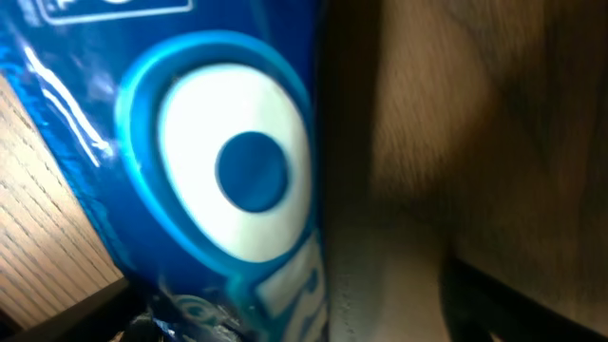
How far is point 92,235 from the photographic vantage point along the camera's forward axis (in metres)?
0.101

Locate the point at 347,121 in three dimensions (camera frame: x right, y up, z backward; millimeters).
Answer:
(12, 12, -77)

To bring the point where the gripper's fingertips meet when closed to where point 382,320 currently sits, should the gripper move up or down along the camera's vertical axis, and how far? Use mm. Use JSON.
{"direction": "down", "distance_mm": 18}

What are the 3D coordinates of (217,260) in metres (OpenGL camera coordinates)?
(-0.017, -0.018, -0.061)

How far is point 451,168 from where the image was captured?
80mm

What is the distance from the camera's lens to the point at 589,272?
0.091m

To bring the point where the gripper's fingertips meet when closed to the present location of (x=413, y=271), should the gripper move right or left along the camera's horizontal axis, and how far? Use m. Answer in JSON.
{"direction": "right", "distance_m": 0.036}

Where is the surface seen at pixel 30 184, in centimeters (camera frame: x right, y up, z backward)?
(-8.3, -0.5, -9.4)

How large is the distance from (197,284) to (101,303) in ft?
0.081

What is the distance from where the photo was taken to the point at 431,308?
0.103 metres

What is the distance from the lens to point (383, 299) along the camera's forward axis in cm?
10.3

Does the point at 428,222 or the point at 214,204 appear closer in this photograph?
the point at 214,204

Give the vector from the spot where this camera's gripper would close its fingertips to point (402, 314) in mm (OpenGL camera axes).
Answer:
(35, -15, -11)

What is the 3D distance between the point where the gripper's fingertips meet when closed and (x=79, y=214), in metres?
0.074

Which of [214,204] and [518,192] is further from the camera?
[518,192]

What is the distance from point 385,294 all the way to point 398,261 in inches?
0.59

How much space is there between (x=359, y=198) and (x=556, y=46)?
56 millimetres

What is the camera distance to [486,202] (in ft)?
0.275

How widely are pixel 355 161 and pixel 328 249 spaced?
1.21 inches

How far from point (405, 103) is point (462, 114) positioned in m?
0.014

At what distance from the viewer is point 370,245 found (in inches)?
3.68

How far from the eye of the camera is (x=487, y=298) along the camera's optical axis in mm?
71

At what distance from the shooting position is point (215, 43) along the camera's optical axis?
0.152ft

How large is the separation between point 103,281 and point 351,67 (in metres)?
0.113

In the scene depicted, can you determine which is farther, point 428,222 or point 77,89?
point 428,222
